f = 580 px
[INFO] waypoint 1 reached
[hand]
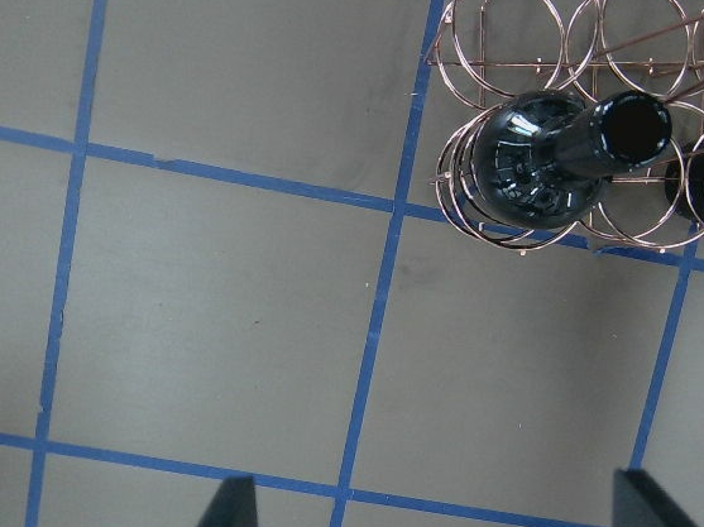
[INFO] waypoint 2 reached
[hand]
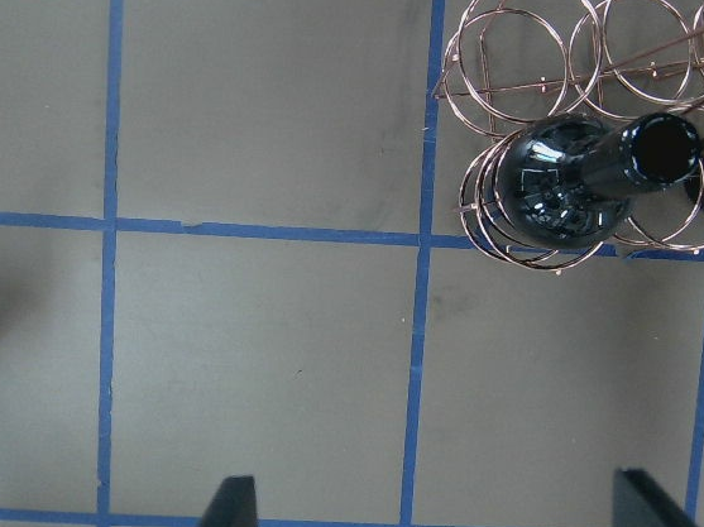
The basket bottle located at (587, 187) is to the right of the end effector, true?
Yes.
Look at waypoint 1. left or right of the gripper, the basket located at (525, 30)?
Right.
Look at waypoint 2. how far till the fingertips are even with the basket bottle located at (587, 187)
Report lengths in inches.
4.4 inches.
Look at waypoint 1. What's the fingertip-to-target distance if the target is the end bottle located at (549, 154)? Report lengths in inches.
6.4 inches.
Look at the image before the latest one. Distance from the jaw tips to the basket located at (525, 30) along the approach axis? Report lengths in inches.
11.9 inches.
